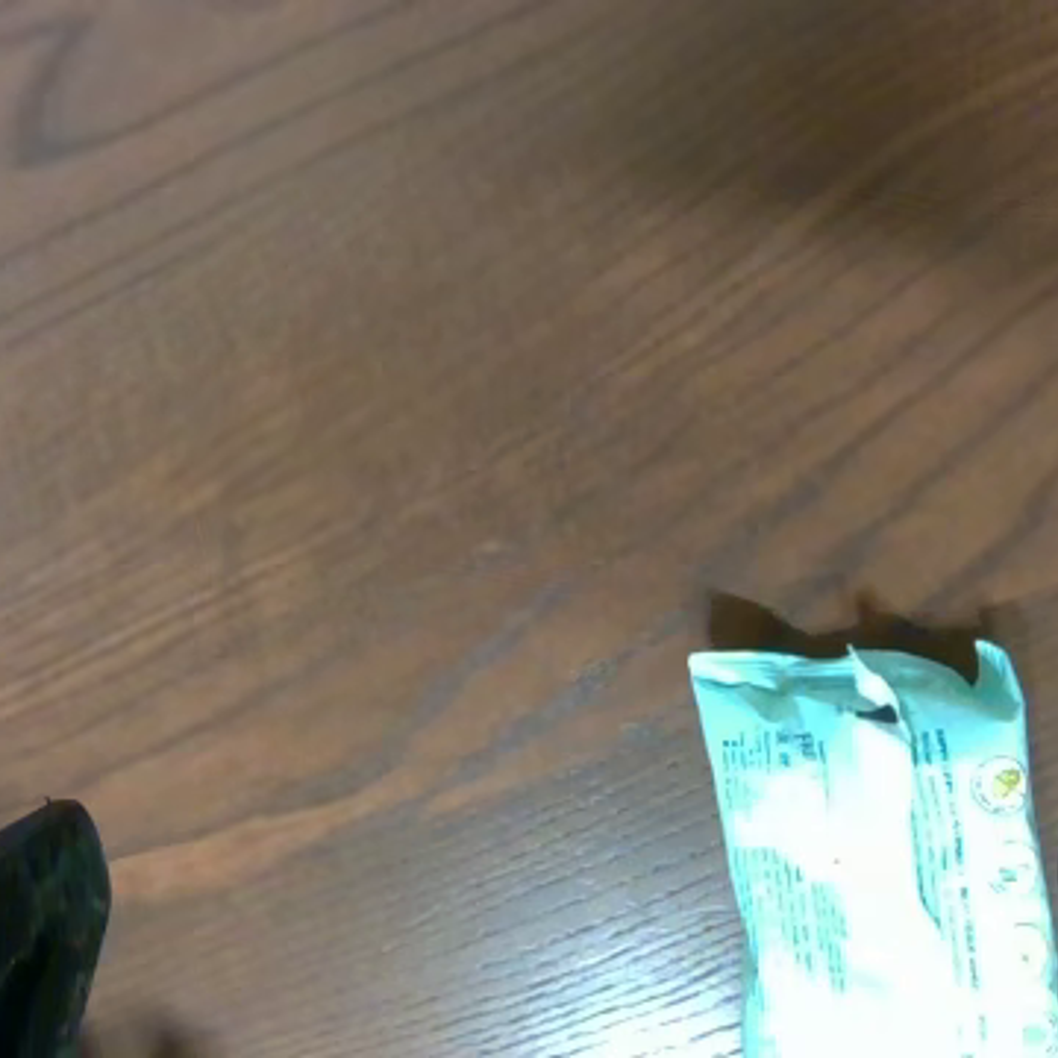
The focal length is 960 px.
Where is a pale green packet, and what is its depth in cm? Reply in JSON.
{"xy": [868, 753], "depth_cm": 21.8}
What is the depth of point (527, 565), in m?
0.27
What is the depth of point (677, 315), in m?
0.26
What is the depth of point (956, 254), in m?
0.24
